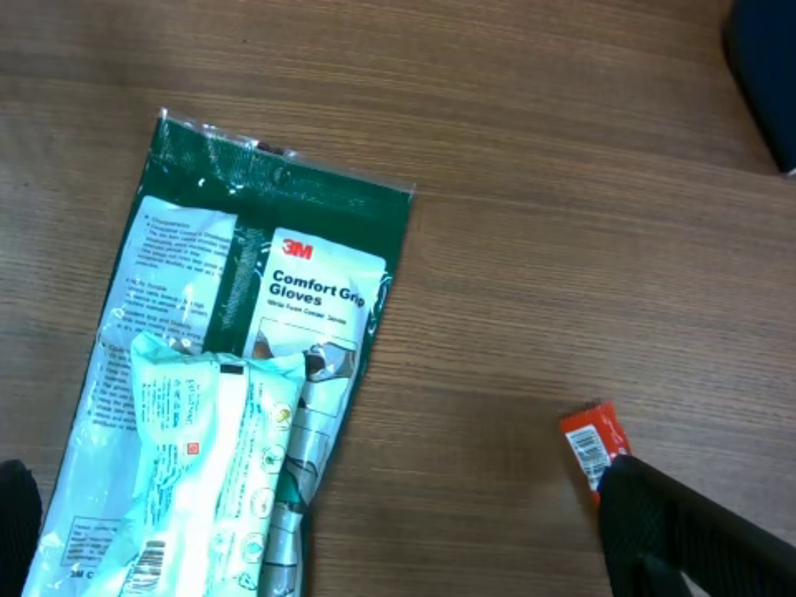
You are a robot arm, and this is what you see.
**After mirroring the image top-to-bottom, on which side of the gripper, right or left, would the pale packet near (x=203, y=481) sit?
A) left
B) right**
A) left

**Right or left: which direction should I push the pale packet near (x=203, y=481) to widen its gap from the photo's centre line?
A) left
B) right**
A) left

